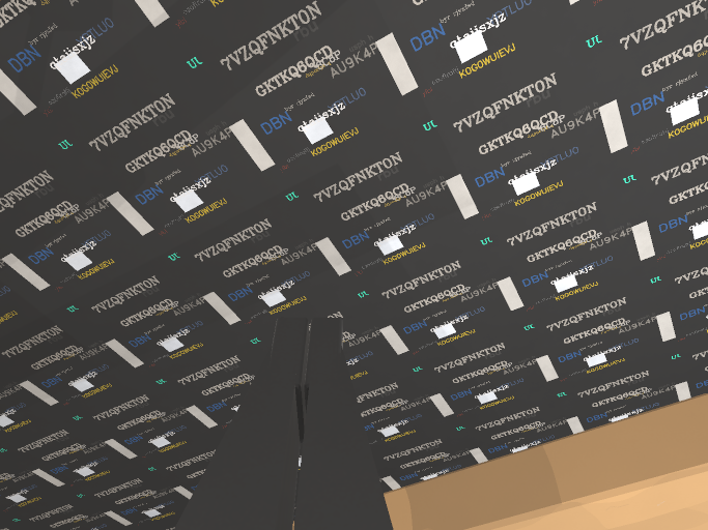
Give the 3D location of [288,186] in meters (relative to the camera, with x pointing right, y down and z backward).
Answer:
(-0.130, -0.155, -1.063)

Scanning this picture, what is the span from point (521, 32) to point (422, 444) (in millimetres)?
1186

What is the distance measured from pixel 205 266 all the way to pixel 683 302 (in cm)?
112.9

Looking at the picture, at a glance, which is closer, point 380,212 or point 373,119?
point 373,119

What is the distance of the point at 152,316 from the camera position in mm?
1265

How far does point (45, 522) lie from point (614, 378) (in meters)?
1.91

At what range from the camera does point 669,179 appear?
1080 millimetres

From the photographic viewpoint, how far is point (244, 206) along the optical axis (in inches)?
42.81

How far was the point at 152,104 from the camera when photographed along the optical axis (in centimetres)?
95.1

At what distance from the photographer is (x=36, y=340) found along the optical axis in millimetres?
1302

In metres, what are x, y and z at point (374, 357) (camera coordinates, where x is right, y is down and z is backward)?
(0.053, 0.239, -1.378)

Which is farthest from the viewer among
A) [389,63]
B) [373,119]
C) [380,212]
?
[380,212]

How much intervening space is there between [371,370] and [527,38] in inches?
34.03

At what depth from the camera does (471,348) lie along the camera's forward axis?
1.37 metres

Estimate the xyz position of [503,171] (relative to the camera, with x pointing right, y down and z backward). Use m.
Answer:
(0.294, -0.185, -1.056)

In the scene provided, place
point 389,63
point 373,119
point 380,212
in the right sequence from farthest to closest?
point 380,212 → point 373,119 → point 389,63

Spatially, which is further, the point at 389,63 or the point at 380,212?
the point at 380,212

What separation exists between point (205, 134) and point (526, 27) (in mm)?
589

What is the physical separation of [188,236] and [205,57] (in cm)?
38.1

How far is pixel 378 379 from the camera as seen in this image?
143.1cm

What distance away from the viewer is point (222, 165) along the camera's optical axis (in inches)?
40.50

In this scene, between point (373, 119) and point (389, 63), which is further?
point (373, 119)

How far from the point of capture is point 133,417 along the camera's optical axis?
59.09 inches
